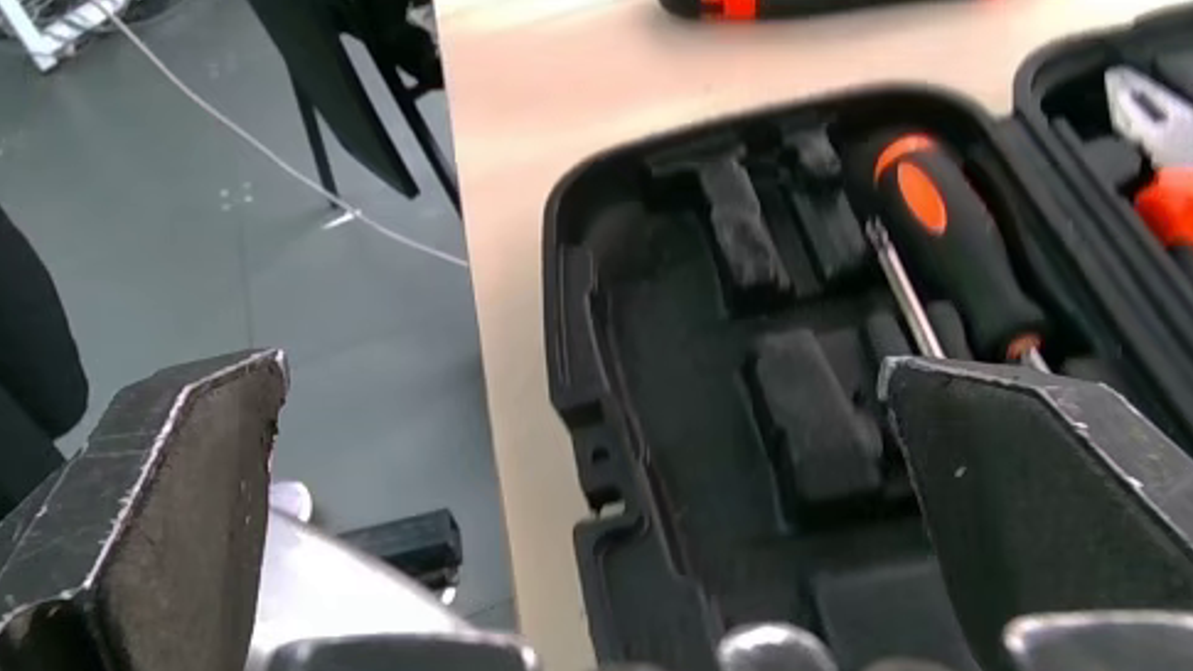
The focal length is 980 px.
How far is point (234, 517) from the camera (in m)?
0.084
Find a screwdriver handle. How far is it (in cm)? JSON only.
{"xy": [935, 217], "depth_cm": 27.3}
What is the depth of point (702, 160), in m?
0.315
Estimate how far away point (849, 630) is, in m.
0.205
